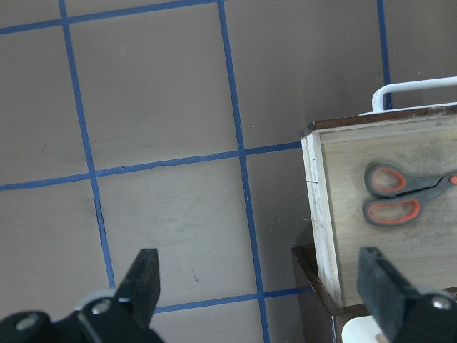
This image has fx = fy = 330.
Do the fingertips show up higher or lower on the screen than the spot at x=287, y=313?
The fingertips are higher in the picture.

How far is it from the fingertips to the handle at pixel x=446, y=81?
About 349 mm from the handle at pixel x=446, y=81.

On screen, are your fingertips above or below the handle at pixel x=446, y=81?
In the shot, the fingertips are below the handle at pixel x=446, y=81.

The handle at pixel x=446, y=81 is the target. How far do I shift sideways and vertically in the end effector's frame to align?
Move the gripper 226 mm right and 92 mm up.

